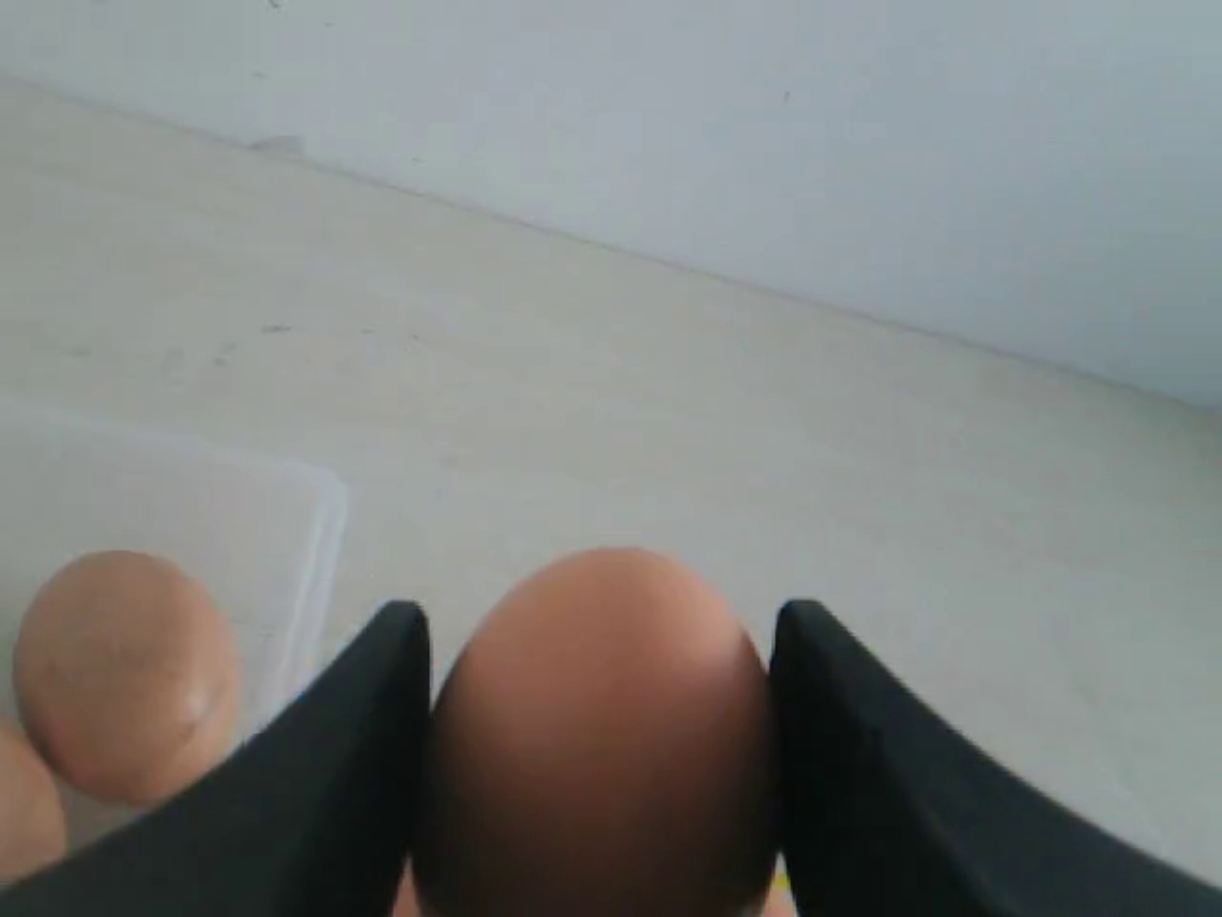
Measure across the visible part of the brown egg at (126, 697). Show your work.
Real span ≈ 5.1 cm
Edge pixels: (126, 553), (126, 801)
Span in the image = 801 - 553 = 248 px
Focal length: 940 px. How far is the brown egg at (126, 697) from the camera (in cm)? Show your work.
Depth = focal length * real span / span in the image = 940 * 5.1 / 248 = 19.3 cm
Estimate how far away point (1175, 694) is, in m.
0.390
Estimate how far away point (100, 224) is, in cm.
33.7
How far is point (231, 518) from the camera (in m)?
0.273
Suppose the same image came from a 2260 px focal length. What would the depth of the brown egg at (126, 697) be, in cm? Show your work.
Depth = focal length * real span / span in the image = 2260 * 5.1 / 248 = 46.5 cm
